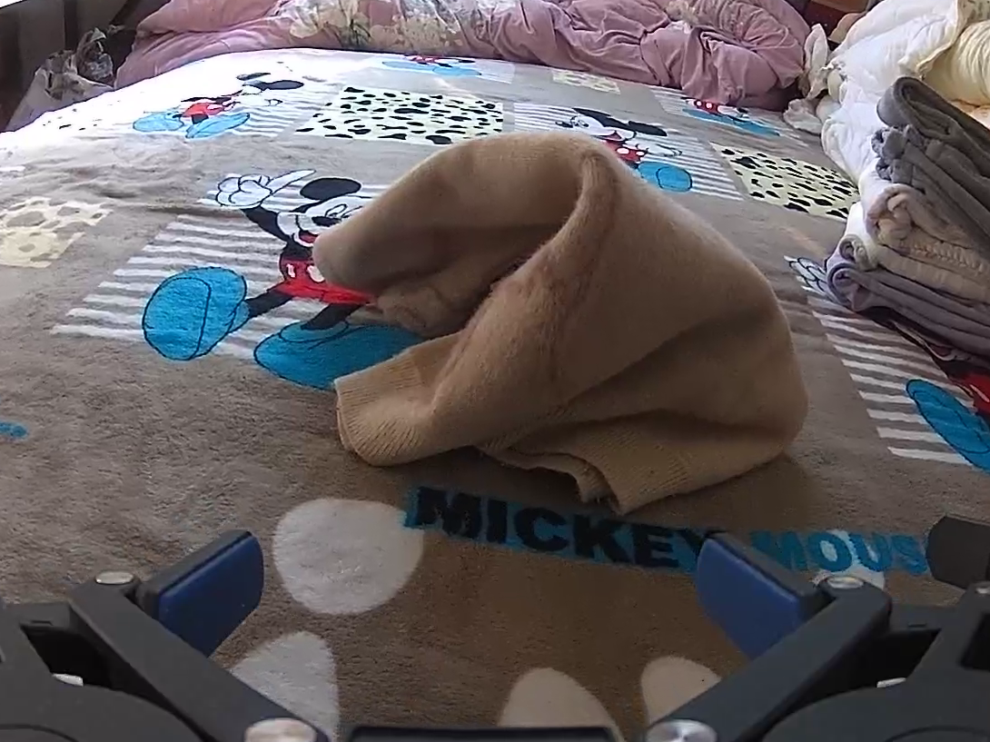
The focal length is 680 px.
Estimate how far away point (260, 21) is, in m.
1.316
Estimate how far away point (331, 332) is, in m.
0.436
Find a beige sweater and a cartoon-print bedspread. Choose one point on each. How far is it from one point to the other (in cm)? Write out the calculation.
Beige sweater: at (607, 344), depth ≈ 30.8 cm
Cartoon-print bedspread: at (87, 365), depth ≈ 37.6 cm
Offset across the image ≈ 30.7 cm
Depth offset = 37.6 − 30.8 = 6.8 cm
Straight-line distance = √(offset across the image² + depth offset²) = √(30.7² + 6.8²) = 31.4 cm
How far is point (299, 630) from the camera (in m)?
0.264
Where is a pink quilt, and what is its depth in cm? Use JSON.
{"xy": [713, 37], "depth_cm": 132.1}
